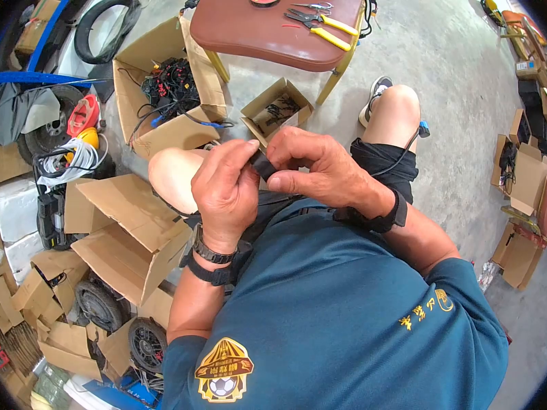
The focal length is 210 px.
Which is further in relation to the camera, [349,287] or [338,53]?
[338,53]

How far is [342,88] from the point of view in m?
0.755

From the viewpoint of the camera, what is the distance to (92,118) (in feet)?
2.356

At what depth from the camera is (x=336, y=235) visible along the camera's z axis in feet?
0.902

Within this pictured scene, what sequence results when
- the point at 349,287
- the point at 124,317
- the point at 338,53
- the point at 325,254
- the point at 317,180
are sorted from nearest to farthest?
the point at 349,287, the point at 317,180, the point at 325,254, the point at 338,53, the point at 124,317

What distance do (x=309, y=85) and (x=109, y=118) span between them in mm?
1065

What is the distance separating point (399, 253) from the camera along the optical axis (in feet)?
0.873

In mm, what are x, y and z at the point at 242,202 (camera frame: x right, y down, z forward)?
(-34, -3, 230)

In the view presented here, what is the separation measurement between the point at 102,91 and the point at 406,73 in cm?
158.4

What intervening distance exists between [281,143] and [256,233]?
23.0 centimetres

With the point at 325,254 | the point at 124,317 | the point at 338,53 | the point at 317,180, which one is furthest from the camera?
the point at 124,317

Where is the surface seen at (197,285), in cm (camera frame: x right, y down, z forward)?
(-11.1, 11.8, 27.9)

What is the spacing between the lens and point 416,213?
0.839ft

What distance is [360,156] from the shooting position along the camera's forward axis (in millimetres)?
434

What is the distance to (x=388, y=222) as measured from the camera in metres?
0.253

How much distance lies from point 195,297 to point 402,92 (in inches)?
21.88

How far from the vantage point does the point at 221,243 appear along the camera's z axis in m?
0.264

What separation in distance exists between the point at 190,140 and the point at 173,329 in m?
0.559

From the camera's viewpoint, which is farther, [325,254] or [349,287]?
[325,254]

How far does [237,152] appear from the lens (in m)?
0.209

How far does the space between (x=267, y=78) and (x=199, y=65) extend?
32.6 centimetres

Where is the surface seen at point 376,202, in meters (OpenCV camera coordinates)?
(0.126, -0.004, 0.238)

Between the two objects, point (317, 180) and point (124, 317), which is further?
point (124, 317)
